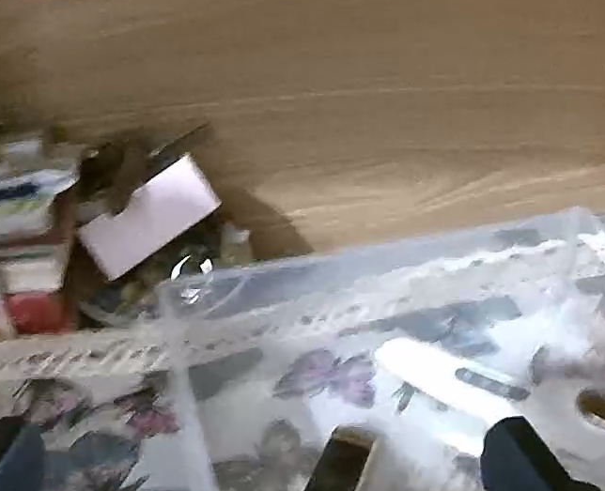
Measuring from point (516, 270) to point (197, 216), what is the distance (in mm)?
227

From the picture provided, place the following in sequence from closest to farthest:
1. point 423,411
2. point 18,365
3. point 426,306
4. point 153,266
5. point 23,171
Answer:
point 23,171 < point 18,365 < point 423,411 < point 153,266 < point 426,306

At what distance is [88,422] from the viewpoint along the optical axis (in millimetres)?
269

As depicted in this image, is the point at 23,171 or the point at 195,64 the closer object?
the point at 23,171

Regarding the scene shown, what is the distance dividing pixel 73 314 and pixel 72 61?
0.490 feet

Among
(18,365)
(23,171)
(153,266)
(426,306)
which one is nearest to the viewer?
(23,171)

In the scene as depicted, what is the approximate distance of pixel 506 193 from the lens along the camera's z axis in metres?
0.46

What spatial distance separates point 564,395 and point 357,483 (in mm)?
108

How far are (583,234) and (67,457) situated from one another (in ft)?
1.04

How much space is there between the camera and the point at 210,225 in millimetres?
350

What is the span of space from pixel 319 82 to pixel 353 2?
0.188 feet

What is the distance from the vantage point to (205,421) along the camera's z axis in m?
0.29

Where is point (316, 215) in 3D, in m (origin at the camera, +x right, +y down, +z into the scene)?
(0.010, -0.022, 0.416)

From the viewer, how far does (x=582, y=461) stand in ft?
0.80

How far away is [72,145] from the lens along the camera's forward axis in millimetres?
306

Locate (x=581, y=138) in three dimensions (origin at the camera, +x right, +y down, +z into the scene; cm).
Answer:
(24.1, -9.3, 45.0)

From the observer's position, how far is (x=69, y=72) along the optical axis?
0.31m

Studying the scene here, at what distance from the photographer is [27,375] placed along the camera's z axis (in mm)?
272

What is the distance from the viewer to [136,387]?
0.29m

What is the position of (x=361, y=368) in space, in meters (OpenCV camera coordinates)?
(0.034, 0.069, 0.320)

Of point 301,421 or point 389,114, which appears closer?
point 301,421

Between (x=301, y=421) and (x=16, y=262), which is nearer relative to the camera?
(x=16, y=262)

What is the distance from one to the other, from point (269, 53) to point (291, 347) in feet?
0.59
